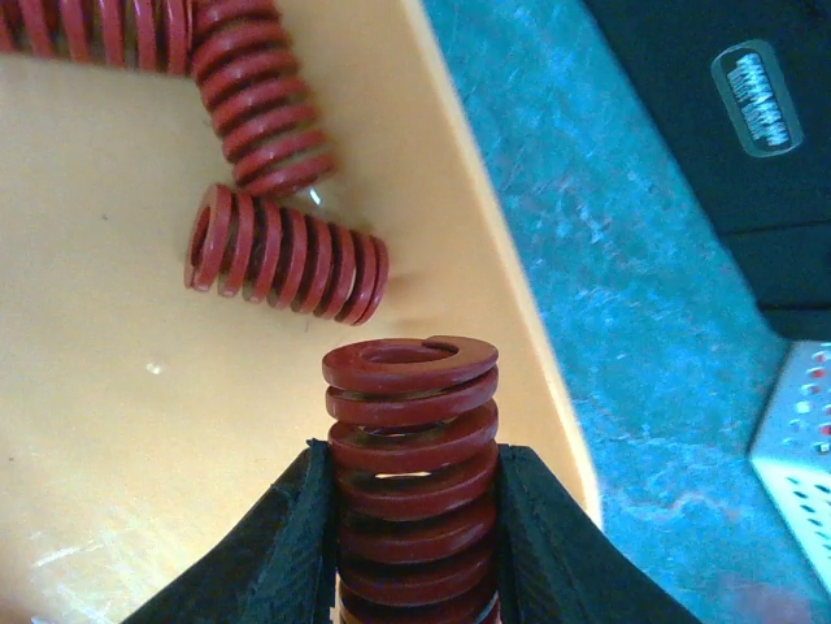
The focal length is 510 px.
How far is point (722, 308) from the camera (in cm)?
32.0
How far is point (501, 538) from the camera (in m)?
0.089
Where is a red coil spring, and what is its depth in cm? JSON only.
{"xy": [255, 96], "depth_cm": 13.8}
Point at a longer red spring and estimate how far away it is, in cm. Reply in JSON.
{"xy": [410, 403], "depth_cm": 8.1}
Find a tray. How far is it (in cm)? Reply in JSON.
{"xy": [157, 399], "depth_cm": 14.5}
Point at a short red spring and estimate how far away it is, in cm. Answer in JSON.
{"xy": [136, 33], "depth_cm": 12.7}
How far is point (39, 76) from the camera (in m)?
0.133
